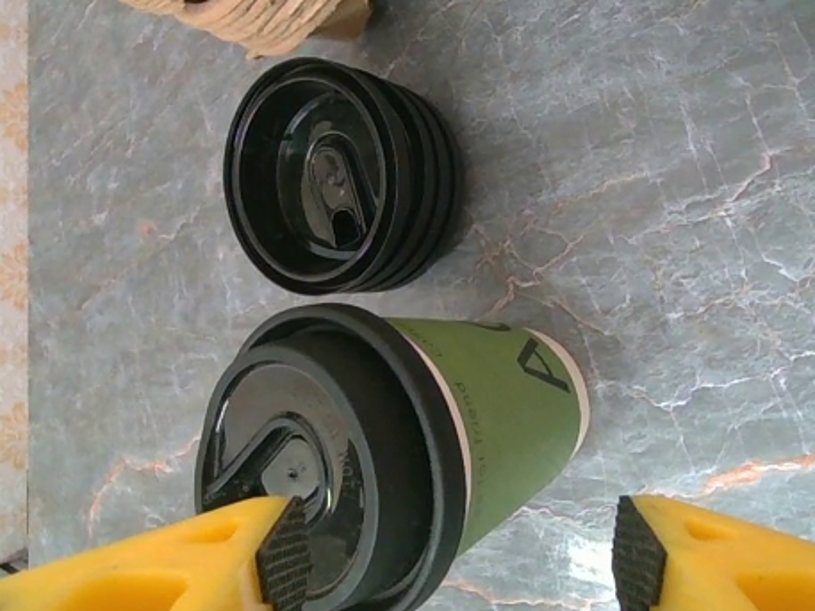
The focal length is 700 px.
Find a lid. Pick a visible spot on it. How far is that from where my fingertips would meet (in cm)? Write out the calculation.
Where the fingertips would meet: pixel (459, 526), depth ≈ 9.3 cm
Lid: pixel (316, 426), depth ≈ 17.5 cm
Forward = object depth − fingertip depth = 17.5 − 9.3 = 8.2 cm
Right of the fingertips ≈ -3.6 cm
Down from the fingertips ≈ 0.6 cm
Distance = √(forward² + right² + down²) = √(8.2² + (-3.6)² + 0.6²) = 9.0 cm
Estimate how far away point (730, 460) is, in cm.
23.3
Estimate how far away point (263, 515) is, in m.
0.082
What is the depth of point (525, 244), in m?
0.279
